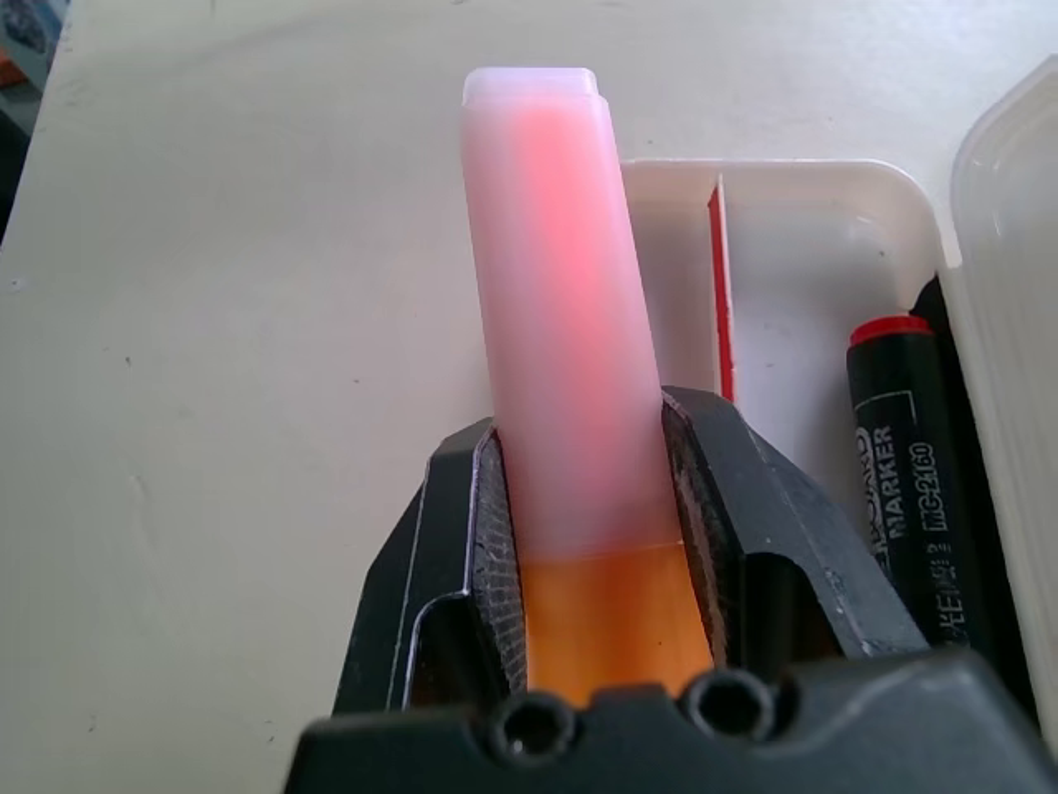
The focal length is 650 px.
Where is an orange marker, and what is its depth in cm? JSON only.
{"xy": [612, 607], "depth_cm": 8.7}
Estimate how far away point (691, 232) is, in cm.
16.8
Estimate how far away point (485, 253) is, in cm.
9.8
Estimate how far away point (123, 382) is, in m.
0.156
